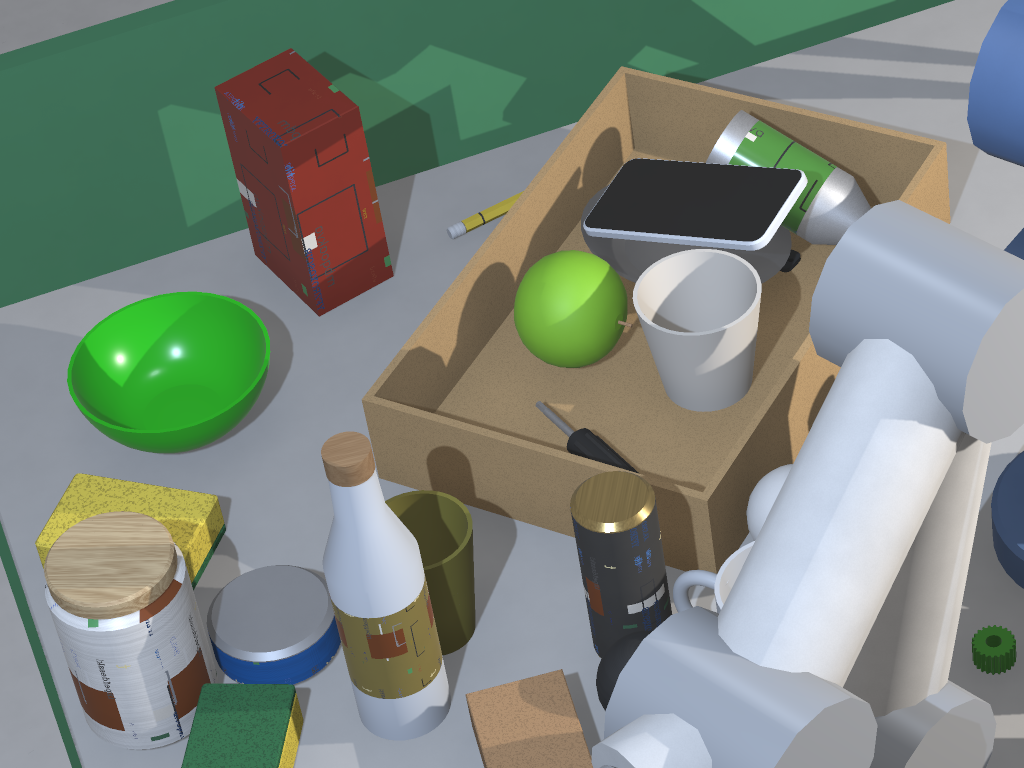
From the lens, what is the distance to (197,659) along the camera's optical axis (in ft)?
6.985

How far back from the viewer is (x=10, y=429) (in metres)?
2.392

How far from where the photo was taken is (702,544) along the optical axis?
2.177 metres

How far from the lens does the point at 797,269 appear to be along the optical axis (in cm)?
240.2

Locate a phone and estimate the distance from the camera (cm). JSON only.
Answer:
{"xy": [696, 203], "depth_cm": 234.9}

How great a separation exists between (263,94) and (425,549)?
38.3cm

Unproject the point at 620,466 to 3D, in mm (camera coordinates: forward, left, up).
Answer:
(2249, -73, -55)

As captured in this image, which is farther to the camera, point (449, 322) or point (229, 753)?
point (449, 322)

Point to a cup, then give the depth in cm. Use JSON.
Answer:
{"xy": [701, 325], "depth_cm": 233.6}

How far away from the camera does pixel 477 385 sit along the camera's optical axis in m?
2.357

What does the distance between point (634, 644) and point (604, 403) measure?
29.0 centimetres

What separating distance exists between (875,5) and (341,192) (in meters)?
0.532

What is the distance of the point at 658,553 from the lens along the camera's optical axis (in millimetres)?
2094

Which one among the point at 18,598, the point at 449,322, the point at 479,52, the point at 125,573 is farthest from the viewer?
the point at 18,598

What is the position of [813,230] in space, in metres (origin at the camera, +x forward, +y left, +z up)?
(2.380, -0.214, 0.109)

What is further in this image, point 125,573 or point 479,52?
point 479,52

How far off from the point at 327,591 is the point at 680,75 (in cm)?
65.5

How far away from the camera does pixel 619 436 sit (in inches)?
90.61

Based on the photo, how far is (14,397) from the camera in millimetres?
2417
